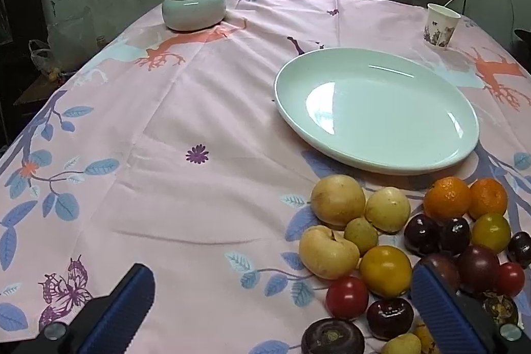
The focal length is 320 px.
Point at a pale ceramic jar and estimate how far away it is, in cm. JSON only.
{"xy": [194, 6], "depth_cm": 54.1}
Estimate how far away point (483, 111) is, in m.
0.394
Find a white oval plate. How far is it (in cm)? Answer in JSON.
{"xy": [379, 112], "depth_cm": 37.3}
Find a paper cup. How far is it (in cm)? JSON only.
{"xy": [441, 20], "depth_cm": 49.6}
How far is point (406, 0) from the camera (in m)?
1.107
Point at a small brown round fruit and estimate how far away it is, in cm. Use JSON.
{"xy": [336, 200], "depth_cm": 25.0}
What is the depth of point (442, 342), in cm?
8.0
